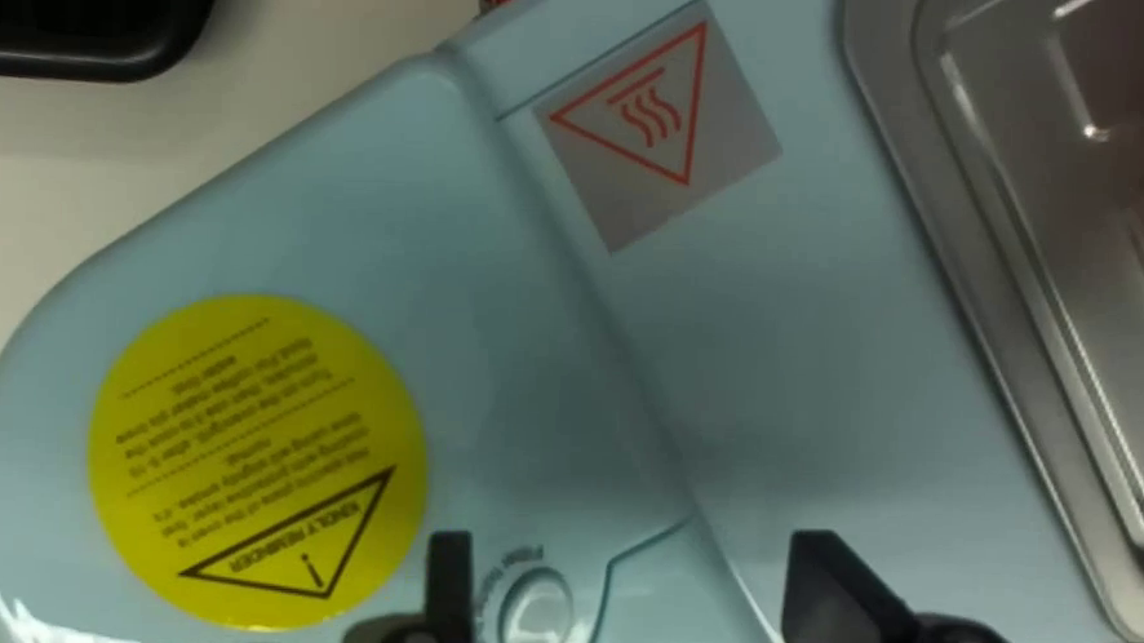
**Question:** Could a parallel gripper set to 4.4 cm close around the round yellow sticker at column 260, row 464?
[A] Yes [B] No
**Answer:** [B]

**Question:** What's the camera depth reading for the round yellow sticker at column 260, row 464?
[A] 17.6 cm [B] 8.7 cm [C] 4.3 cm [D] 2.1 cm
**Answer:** [A]

